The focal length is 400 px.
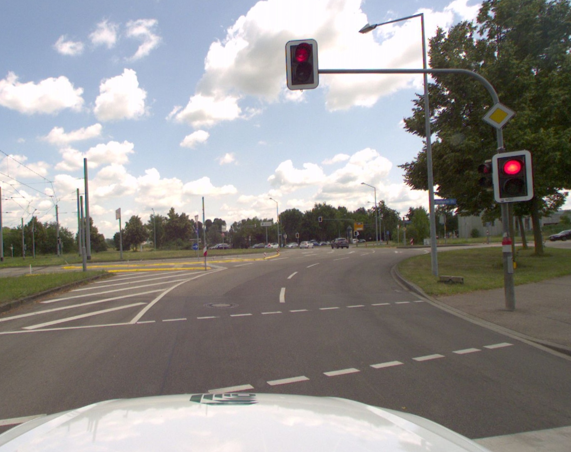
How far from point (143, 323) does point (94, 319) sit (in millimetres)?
1240

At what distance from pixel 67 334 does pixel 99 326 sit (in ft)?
2.04

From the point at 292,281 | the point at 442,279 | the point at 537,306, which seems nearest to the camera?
the point at 537,306

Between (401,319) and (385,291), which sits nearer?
(401,319)

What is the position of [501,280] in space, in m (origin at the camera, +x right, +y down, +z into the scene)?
(6.49, 1.70, 13.78)

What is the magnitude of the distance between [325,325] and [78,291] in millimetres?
8271

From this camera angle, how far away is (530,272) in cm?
1623

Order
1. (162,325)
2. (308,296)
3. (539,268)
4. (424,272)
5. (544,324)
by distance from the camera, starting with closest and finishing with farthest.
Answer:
(162,325)
(544,324)
(308,296)
(424,272)
(539,268)

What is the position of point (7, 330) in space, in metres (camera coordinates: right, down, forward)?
(-5.04, 1.85, 6.48)

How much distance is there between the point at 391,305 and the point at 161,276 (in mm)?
10588

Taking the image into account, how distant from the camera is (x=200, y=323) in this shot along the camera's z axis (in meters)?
7.29

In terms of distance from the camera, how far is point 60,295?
34.9ft

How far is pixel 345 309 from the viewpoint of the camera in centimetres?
900

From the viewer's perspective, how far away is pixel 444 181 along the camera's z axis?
19.6m

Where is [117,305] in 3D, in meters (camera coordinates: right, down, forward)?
(-4.08, 1.89, 9.13)

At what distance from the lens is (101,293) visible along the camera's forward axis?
11.3 m

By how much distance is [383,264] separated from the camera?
23054mm

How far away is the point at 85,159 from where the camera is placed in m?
31.9

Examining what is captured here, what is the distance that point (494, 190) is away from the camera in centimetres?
884

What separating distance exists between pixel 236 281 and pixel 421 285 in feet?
20.1

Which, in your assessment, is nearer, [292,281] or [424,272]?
[292,281]

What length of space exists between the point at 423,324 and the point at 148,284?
9409mm

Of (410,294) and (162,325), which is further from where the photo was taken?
(410,294)
